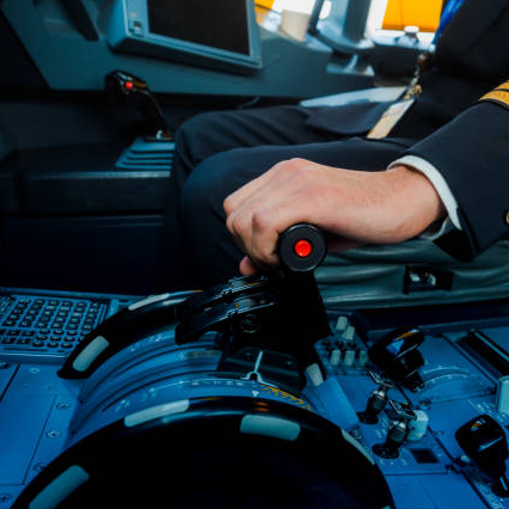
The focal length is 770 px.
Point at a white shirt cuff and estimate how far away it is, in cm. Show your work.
Location: (441, 194)
Edges: (416, 155), (451, 230)
Span in pixels = √((451 - 416)² + (230 - 155)²) = 83 px
Physical span ≈ 5.8 cm
Distance = focal length · physical span / span in pixels = 770 · 5.8 / 83 = 53.8 cm
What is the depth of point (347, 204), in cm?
50.0
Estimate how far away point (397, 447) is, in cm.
58.2
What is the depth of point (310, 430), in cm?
46.3
